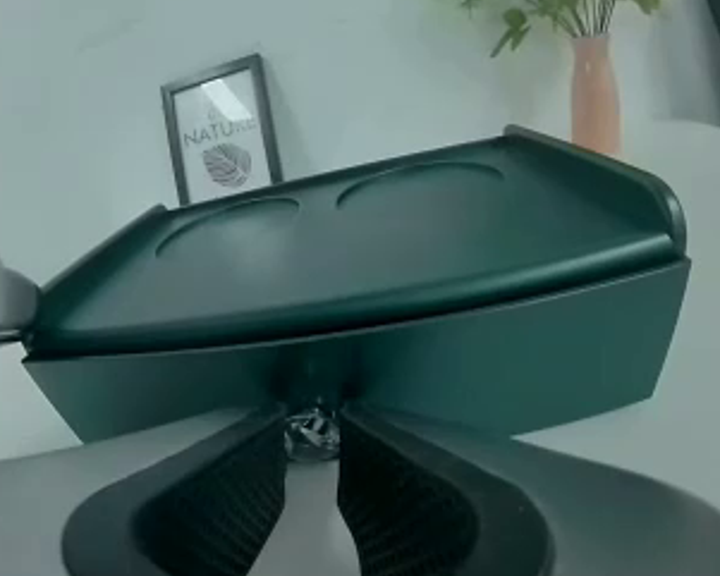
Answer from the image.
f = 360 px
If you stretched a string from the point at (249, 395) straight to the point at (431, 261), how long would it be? 3.1 inches
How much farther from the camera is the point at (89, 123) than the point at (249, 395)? 11.8 inches
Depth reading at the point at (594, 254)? 3.8 inches
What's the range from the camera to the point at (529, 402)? 5.1 inches
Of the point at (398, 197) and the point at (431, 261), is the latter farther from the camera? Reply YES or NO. NO
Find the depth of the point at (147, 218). 7.7 inches
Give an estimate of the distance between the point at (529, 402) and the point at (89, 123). 24.7 inches
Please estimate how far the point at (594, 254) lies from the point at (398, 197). 3.4 inches
